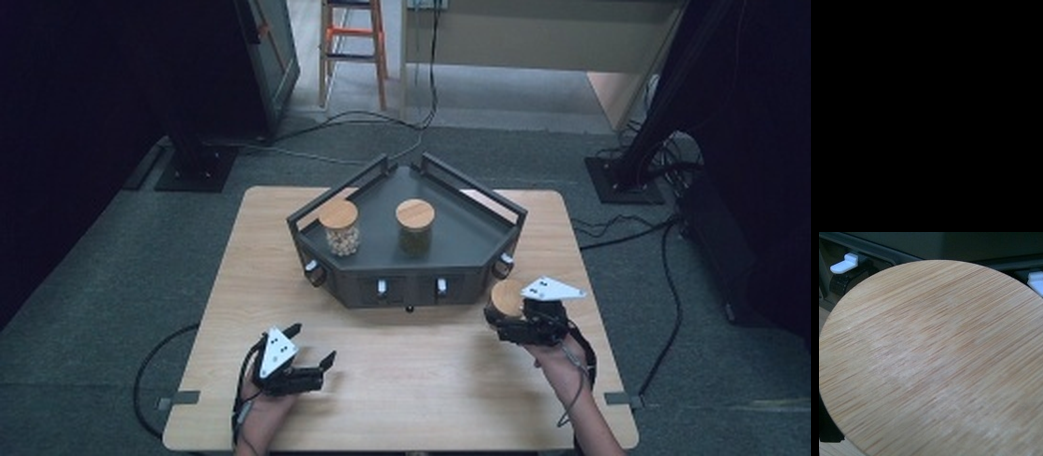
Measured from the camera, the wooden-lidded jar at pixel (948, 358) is 68 millimetres away.
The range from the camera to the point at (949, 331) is 73 millimetres.
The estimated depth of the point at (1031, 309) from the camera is 80 millimetres.
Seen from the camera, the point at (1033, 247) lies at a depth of 133 millimetres.
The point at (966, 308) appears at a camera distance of 78 millimetres.
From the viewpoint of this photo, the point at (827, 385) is 60 millimetres away.
